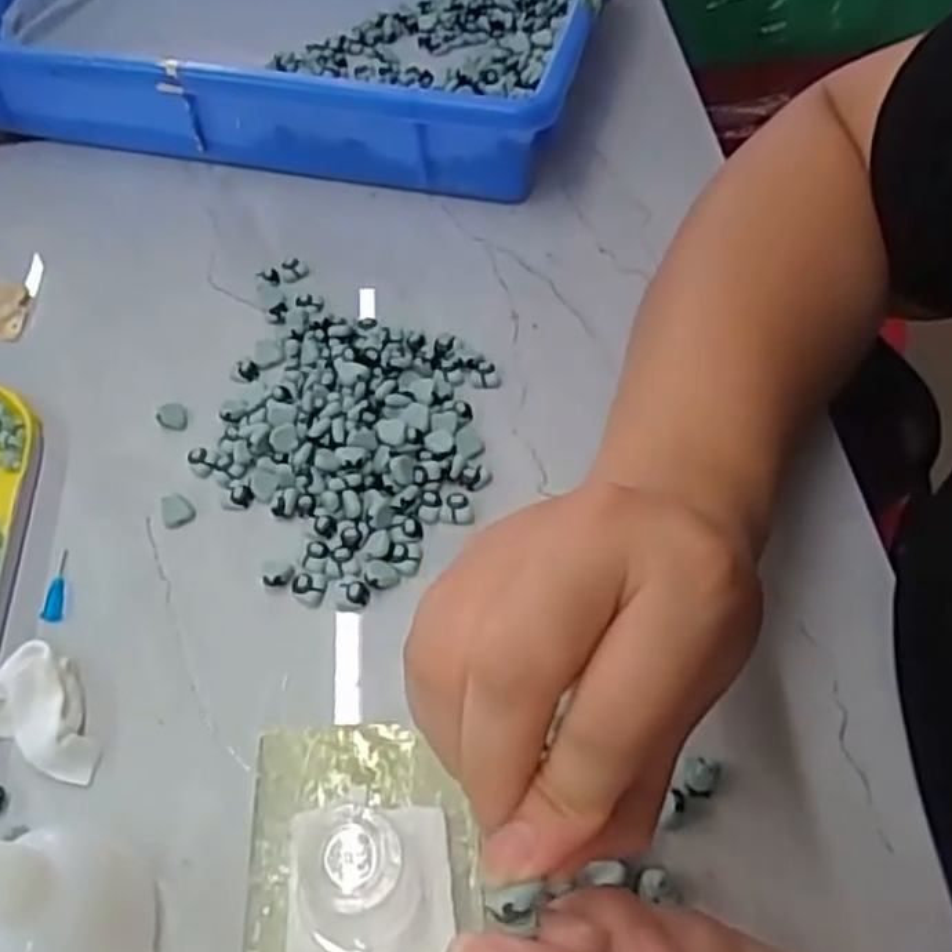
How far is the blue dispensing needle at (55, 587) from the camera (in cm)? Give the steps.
Endpoints: (66, 549), (51, 624)
Actual size ≈ 2.9 cm
Size in pixels = √((66 − 51)² + (624 − 549)²) = 76 px
Focal length ≈ 920 px
Depth = focal length × actual size ÷ size in pixels = 920 × 2.9 ÷ 76 = 35.1 cm
